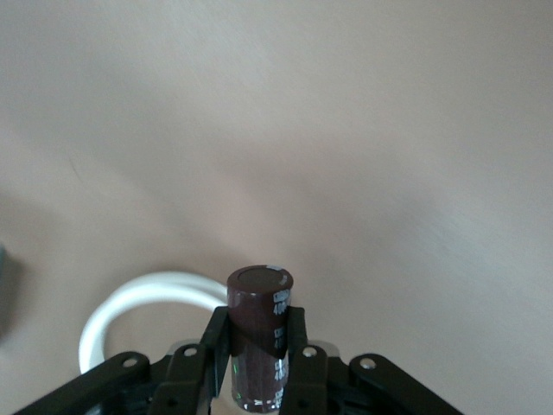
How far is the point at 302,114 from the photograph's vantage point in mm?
243

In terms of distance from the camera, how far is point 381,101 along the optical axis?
23.9 centimetres

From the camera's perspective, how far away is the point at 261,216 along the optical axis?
266mm

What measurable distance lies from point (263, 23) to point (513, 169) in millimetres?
212

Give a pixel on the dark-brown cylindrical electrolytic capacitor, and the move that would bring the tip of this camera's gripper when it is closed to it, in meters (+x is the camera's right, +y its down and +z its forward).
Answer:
(260,303), offset (0.003, -0.024, -0.025)

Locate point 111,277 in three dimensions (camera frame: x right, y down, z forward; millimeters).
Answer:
(-142, 57, 283)

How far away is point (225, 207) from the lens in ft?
0.866

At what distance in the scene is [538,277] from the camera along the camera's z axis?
0.904ft

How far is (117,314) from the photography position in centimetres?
29.2

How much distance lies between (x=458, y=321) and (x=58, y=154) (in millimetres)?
355

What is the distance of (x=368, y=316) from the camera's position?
289mm

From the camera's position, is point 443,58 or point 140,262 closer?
point 443,58

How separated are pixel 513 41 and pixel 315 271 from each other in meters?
0.217

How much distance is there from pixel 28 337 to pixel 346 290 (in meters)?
0.290

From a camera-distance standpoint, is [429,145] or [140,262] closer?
[429,145]

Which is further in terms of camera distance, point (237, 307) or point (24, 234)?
point (24, 234)

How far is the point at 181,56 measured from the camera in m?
0.233

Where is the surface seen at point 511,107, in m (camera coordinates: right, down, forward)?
(0.167, -0.074, 0.238)
